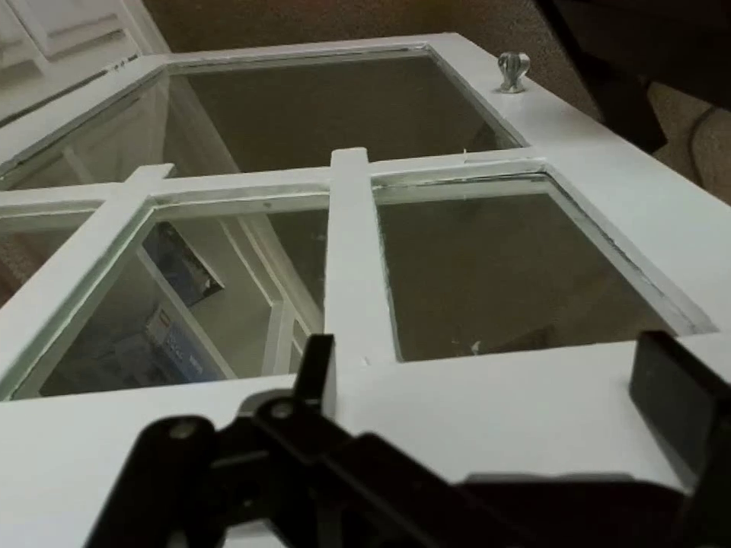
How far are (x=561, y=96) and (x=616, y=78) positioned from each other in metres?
0.18

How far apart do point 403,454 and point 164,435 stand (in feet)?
0.15

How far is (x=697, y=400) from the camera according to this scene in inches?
4.95

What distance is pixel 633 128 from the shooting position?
0.88 meters

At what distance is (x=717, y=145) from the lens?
3.435ft

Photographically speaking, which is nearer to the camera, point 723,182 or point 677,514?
point 677,514

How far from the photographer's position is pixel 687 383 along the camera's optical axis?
13.0 cm

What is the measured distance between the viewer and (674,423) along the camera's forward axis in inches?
5.38

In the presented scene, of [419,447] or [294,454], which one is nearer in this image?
[294,454]

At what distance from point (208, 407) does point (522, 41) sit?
0.97 meters

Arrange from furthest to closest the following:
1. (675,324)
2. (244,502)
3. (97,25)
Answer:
(97,25) > (675,324) > (244,502)

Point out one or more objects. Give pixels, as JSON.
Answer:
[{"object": "clear fluted knob", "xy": [513, 71]}]

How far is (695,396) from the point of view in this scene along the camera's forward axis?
127 millimetres

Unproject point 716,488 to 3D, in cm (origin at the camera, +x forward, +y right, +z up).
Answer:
(8.3, 5.3, -3.2)

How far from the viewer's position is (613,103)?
2.825ft

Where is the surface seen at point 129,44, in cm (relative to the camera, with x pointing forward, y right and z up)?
(86.6, -36.0, 35.0)

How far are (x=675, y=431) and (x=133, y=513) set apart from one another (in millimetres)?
122

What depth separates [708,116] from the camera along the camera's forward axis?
101.9 cm
